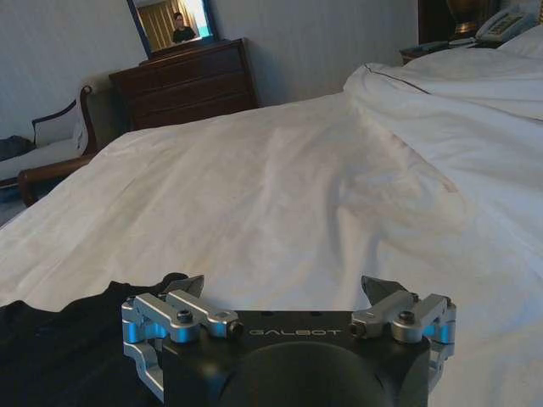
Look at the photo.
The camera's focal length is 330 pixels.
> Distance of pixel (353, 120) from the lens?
102.1cm
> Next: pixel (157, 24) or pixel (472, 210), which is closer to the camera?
pixel (472, 210)
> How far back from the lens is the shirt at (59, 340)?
43.7cm
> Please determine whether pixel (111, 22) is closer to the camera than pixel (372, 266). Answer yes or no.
no
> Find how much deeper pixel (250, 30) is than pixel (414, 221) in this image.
251.1cm
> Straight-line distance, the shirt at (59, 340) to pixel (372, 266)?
42.6cm
